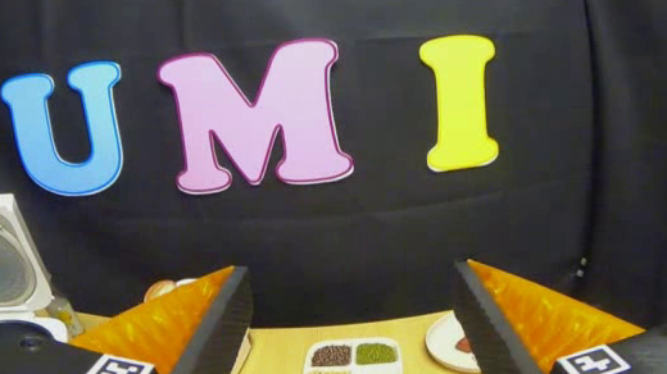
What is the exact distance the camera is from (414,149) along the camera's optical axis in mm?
779

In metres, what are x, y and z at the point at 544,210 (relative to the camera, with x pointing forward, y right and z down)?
(0.833, 0.463, 0.085)

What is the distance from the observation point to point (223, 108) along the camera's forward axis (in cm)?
74.1

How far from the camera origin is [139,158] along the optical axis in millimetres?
766

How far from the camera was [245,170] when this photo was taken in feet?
2.545

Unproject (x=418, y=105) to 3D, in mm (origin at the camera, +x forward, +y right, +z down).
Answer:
(760, 164, -174)

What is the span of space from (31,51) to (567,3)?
4.084ft

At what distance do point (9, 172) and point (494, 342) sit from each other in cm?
103.2

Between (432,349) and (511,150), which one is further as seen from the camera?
(511,150)

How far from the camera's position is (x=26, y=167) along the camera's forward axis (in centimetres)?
74.8

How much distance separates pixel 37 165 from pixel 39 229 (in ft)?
0.615

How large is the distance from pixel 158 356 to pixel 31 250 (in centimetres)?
57.7

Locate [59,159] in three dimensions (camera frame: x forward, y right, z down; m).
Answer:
(0.751, -0.594, -0.025)

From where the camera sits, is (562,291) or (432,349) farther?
(562,291)

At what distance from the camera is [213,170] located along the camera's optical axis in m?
0.774

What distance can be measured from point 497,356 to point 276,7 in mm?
758

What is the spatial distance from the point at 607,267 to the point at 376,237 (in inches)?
22.35

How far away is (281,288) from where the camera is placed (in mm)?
849

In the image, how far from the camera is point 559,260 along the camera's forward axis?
87.3cm

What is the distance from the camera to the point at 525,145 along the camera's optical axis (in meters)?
0.793
